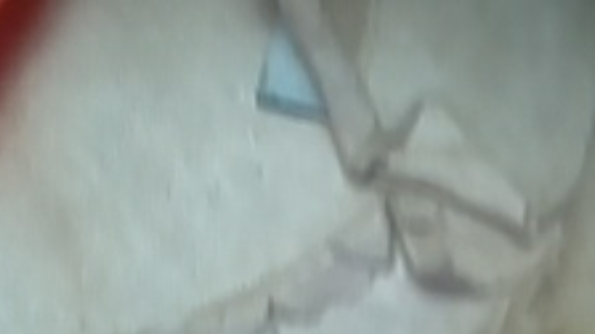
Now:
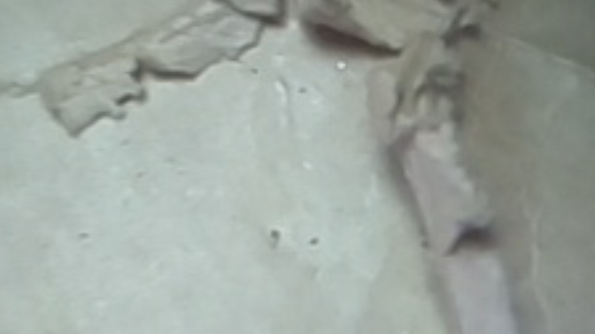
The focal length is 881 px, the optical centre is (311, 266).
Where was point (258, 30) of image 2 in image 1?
[371, 276]
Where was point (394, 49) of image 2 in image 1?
[489, 291]
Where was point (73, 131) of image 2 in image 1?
out of view
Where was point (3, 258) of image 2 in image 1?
out of view
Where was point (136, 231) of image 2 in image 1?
out of view
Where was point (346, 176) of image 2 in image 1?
out of view
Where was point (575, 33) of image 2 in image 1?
out of view
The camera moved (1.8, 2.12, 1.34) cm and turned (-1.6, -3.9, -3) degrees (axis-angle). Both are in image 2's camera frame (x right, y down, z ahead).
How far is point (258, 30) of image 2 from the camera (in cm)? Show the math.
Same point in image 1: (371, 276)
Lens distortion: small
Corrected for the turn = (371, 276) rotated by (1.6, 3.9, 3) degrees = (432, 256)
Parallax in y = 256 − 30 = 226 px
Pixels from centre = 256 − 266 = -10 px
Depth = (focal length × move down − pixels from centre × move ahead) ÷ parallax = (881 × 2.12 − (-10) × 1.34) ÷ 226 = (1867.72 − (-13.4)) ÷ 226 = 1881.12 ÷ 226 = 8.3 cm
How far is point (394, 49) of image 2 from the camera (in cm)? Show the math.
Same point in image 1: (489, 291)
Lens distortion: small
Corrected for the turn = (489, 291) rotated by (1.6, 3.9, 3) degrees = (551, 278)
Parallax in y = 278 − 49 = 229 px
Pixels from centre = 278 − 266 = 12 px
Depth = (focal length × move down − pixels from centre × move ahead) ÷ parallax = (881 × 2.12 − 12 × 1.34) ÷ 229 = (1867.72 − 16.08) ÷ 229 = 1851.64 ÷ 229 = 8.1 cm
